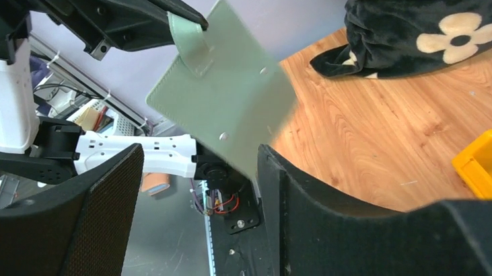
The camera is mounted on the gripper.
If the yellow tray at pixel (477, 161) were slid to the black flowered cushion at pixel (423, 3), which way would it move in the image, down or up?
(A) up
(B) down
(A)
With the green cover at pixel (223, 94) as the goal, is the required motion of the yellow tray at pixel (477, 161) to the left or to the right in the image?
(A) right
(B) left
(B)
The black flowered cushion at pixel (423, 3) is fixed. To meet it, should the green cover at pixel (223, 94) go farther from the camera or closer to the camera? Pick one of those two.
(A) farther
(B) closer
(A)
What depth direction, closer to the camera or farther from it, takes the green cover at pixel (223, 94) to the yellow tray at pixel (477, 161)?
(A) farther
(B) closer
(A)
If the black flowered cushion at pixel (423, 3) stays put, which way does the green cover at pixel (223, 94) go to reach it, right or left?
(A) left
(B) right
(B)
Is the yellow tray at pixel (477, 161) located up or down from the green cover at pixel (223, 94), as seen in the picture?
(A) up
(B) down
(B)
